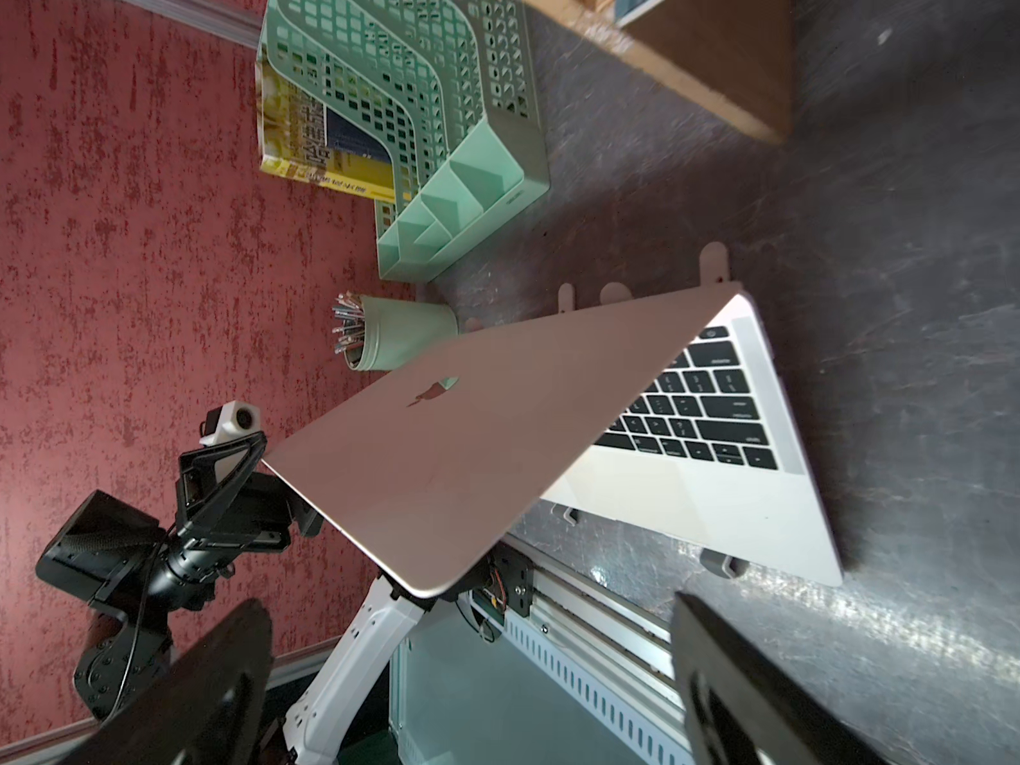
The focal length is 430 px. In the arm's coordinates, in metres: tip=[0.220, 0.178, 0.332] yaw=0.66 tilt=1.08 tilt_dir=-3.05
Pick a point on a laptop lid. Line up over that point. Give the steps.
Laptop lid: at (438, 453)
Where the gripper would land: (907, 478)
Gap right in the picture ≈ -0.096 m
Gap up in the picture ≈ 0.021 m
Picture right, in the arm's axes = (cos(yaw), sin(yaw)) = (cos(0.66), sin(0.66)) = (0.790, 0.613)
Picture up, in the arm's axes = (-sin(yaw), cos(yaw)) = (-0.613, 0.790)
Move = gap right * picture right + gap up * picture up = -0.096 * (0.790, 0.613) + 0.021 * (-0.613, 0.790) = (-0.089, -0.042) m
Goal = tip + move = (0.220, 0.178) + (-0.089, -0.042) = (0.131, 0.136) m
Distance to move = sqrt((-0.089)^2 + (-0.042)^2) = 0.098 m
Already lined up (within 0.02 m)? 0.098 >= 0.02, so no
